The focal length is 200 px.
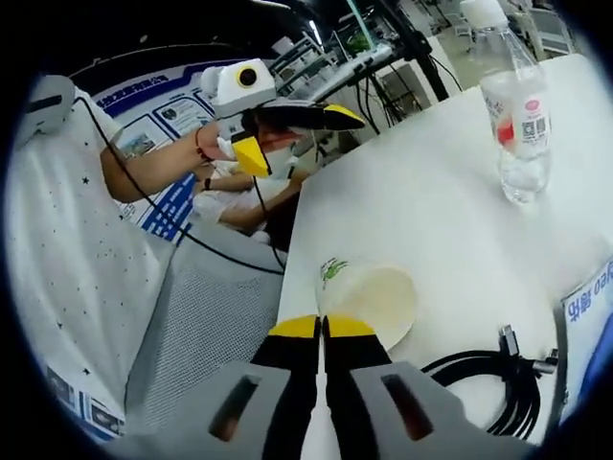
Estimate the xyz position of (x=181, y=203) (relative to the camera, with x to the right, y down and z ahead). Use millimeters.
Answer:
(-1186, -171, 1461)

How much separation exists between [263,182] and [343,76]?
769mm

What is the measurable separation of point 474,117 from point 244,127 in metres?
0.339

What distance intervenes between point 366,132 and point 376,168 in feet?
4.934

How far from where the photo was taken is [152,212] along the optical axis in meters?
1.213

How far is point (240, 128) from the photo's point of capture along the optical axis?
176 mm

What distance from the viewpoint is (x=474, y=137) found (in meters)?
0.201

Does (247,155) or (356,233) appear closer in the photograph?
(247,155)

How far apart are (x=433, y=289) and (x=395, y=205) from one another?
12.1cm

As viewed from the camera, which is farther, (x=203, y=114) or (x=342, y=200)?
(x=203, y=114)

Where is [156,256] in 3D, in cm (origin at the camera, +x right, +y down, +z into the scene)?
(-24.3, 5.0, 22.9)

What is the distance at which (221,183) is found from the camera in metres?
0.991

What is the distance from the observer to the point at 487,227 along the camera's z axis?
0.138 meters

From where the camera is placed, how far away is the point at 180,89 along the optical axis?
167.7 cm

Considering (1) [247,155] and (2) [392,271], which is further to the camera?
(1) [247,155]

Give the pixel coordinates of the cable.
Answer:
(488, 379)

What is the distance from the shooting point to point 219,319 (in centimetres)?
22.2

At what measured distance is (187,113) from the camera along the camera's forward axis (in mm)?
1723
